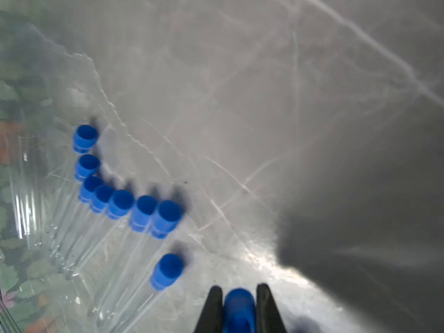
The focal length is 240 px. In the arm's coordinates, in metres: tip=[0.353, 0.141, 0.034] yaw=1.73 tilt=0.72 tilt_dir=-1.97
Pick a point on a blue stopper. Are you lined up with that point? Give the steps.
Blue stopper: pixel (238, 320)
Going straight down, the gripper lands at: (263, 272)
Gap right in the image ≈ 0.008 m (measured parallel to the ground, though from here the point appears left of the landing spot)
Gap up in the image ≈ 0.001 m
Image right, in the arm's axes = (cos(yaw), sin(yaw)) = (cos(1.73), sin(1.73)) = (-0.159, 0.987)
Image up, in the arm's axes = (-sin(yaw), cos(yaw)) = (-0.987, -0.159)
Move = gap right × image right + gap up × image up = 0.008 × (-0.159, 0.987) + 0.001 × (-0.987, -0.159) = (-0.002, 0.008) m
Target = tip + move = (0.353, 0.141) + (-0.002, 0.008) = (0.351, 0.149) m
Length of the move = √((-0.002)² + 0.008²) = 0.008 m
Lined up (within 0.02 m)? 0.008 < 0.02, so yes
